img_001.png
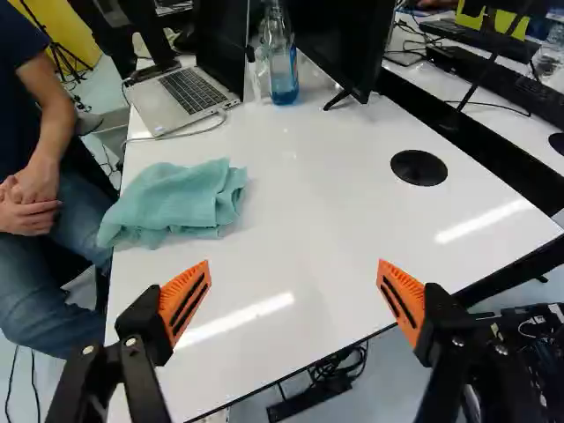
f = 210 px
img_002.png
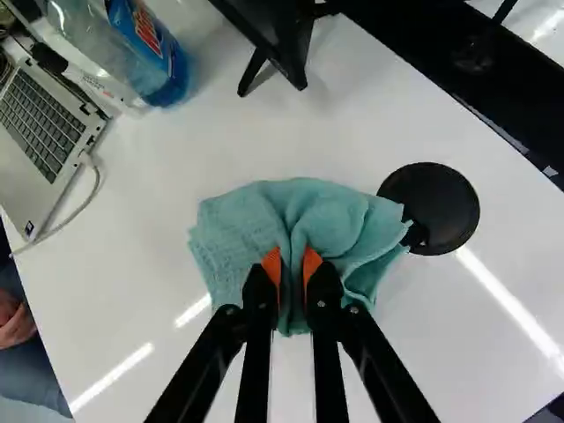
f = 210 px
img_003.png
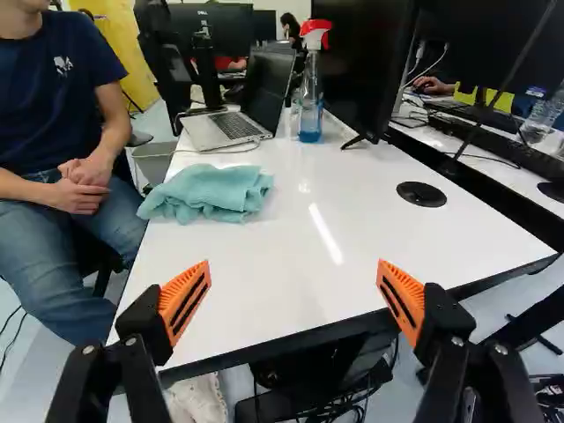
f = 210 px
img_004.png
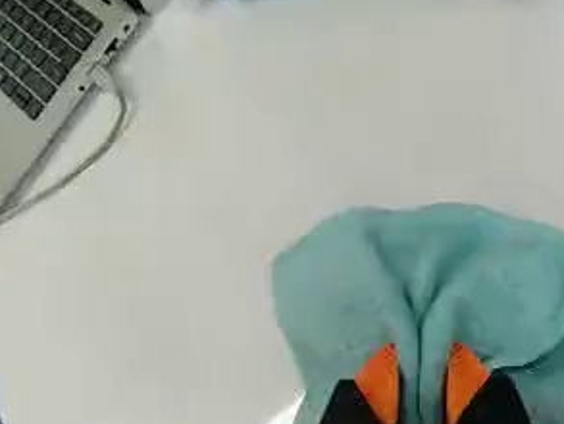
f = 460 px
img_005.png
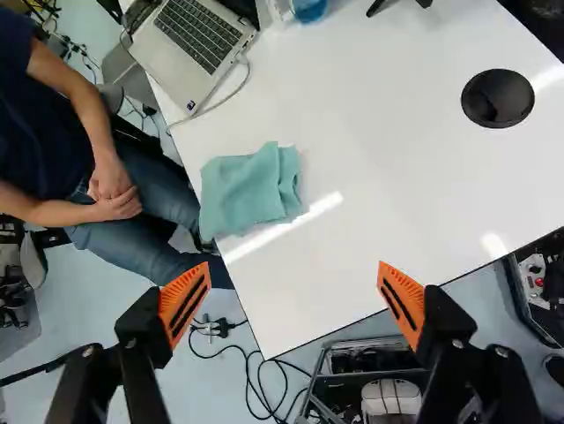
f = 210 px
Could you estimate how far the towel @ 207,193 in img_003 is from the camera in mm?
333 mm

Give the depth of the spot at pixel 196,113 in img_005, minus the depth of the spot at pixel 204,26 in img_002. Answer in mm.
155 mm

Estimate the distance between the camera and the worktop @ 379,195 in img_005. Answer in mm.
318 mm

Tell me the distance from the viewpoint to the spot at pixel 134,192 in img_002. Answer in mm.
276 mm

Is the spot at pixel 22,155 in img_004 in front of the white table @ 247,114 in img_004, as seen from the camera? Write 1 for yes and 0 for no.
0

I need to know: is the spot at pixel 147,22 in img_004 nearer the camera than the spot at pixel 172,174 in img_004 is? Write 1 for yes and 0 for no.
0

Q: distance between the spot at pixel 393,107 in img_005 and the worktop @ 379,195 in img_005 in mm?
140 mm

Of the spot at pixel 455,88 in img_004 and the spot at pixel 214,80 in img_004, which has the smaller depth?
the spot at pixel 455,88 in img_004

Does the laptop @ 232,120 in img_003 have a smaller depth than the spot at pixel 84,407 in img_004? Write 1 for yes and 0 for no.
0

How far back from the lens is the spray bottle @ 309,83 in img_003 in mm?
530 mm

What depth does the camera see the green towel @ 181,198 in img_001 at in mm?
295 mm

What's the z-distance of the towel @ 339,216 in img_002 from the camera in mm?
158 mm

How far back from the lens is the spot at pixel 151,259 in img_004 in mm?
381 mm

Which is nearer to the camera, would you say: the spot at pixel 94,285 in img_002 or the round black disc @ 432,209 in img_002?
the round black disc @ 432,209 in img_002

